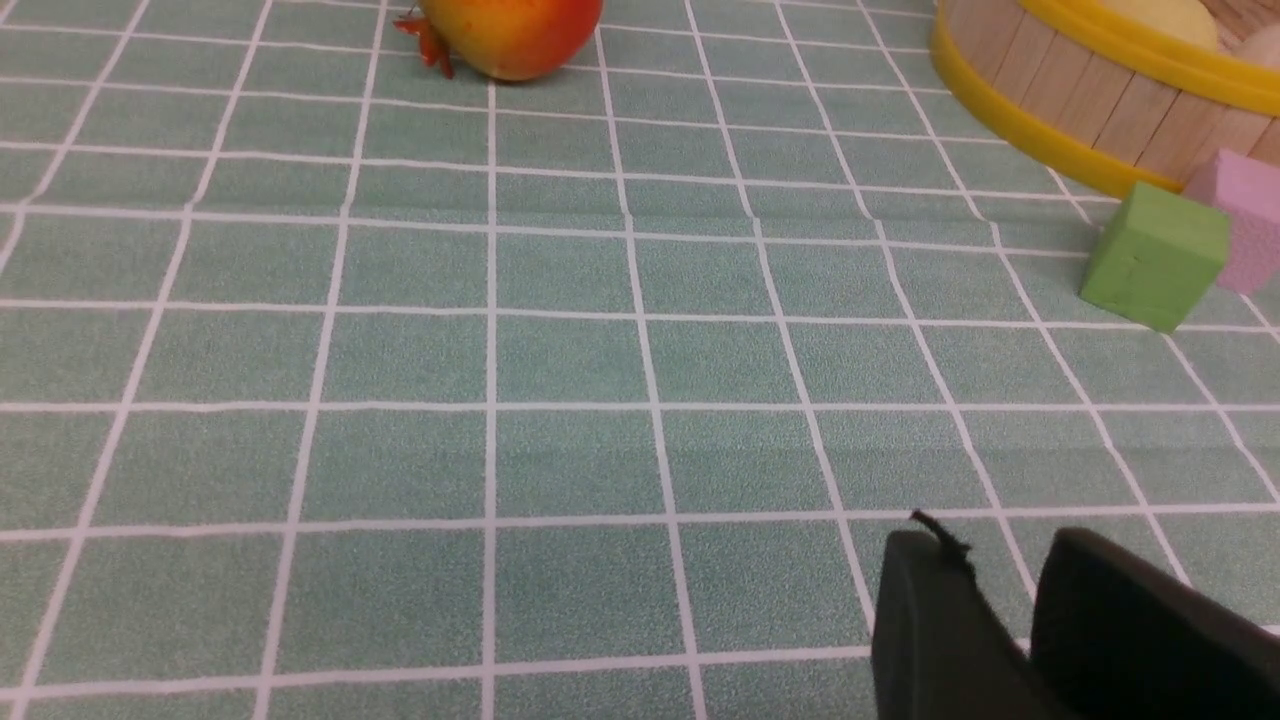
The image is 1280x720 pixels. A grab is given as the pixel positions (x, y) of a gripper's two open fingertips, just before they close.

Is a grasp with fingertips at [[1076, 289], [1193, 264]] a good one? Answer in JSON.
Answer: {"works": false, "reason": "blocked"}

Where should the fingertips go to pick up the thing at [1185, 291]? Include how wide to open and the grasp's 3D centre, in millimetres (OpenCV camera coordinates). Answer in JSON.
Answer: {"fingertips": [[1059, 244], [1217, 311]], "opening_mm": 57, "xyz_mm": [177, -34, 327]}

